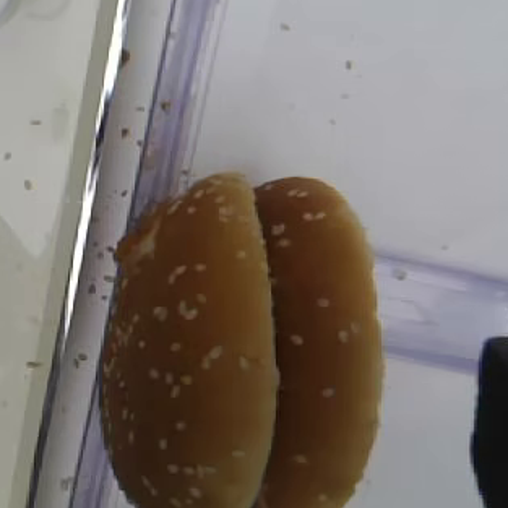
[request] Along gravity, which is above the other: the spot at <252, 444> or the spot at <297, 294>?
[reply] the spot at <252, 444>
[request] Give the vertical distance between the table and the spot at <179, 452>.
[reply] 96 millimetres
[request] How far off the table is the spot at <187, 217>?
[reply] 64 millimetres
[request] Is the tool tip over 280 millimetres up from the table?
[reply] no
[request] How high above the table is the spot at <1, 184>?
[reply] 0 millimetres
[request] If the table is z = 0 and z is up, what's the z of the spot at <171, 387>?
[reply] 91 millimetres
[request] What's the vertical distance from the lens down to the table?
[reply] 246 millimetres
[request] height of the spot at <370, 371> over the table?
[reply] 88 millimetres
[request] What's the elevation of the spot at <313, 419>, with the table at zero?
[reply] 89 millimetres
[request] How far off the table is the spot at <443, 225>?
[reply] 0 millimetres
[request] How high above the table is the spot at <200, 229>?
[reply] 70 millimetres
